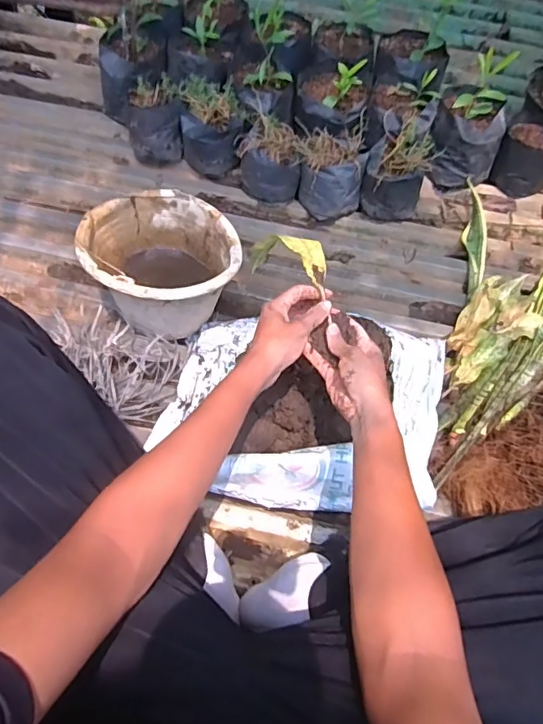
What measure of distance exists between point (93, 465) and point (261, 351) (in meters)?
0.22

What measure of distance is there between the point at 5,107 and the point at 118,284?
78.3 cm

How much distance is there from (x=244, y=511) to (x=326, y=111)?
79.5cm

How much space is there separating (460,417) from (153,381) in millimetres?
505

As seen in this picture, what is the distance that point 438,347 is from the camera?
2.877 ft

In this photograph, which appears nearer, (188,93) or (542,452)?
(542,452)

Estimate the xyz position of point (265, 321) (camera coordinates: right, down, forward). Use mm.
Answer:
(-7, -48, 598)

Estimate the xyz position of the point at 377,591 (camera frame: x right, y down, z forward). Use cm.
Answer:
(8.8, 19.0, 42.4)

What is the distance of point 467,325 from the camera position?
0.91 meters

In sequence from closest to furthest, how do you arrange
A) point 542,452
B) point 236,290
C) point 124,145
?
point 542,452
point 236,290
point 124,145

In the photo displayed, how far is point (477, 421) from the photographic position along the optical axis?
81.2cm

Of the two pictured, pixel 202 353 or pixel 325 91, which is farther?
pixel 325 91

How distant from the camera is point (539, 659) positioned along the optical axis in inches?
15.75

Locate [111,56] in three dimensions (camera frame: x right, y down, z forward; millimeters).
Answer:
(-336, -638, 1072)

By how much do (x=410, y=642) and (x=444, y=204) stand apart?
0.92 meters

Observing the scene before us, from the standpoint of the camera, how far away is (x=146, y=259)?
0.88 metres

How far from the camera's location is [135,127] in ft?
3.40

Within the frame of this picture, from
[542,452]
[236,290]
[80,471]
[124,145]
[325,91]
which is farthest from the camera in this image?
[124,145]

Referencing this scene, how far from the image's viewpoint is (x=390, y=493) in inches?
19.14

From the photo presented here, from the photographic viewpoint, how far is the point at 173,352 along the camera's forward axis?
86.3 cm

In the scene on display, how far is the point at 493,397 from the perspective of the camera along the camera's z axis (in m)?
0.84

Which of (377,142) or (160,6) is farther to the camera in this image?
(160,6)

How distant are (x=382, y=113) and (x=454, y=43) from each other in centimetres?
60.0
